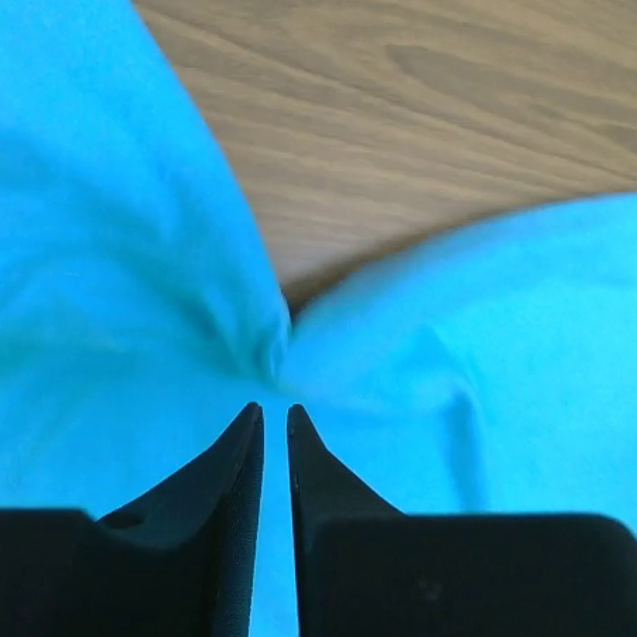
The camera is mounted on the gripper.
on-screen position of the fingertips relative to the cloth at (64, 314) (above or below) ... below
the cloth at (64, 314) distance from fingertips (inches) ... 4
